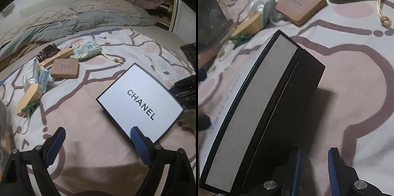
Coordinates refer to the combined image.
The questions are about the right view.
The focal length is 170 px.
What's the camera-distance offset of the spot at pixel [203, 195] beyond the spot at pixel [245, 105]? No need to be exact.
Answer:
6 cm
Judging from the image, how far is the spot at pixel [259, 108] from the spot at pixel [348, 25]? No need to be exact.
Answer:
16 cm
how far apart the spot at pixel [245, 105] and the spot at pixel [354, 186]
No need to be exact.
Answer:
7 cm
Measure the spot at pixel [319, 85] to the spot at pixel [203, 195], straight line. No need to be exact.
Answer:
18 cm
Between the spot at pixel [360, 67] and the spot at pixel [259, 108], which is nearer the lens?
Answer:
The spot at pixel [259, 108]
The spot at pixel [348, 25] closer than the spot at pixel [354, 186]? (Y/N)
Answer:
N
Please report the distance between the lens and the spot at pixel [319, 85]. No need to be exact.
Answer:
16 cm
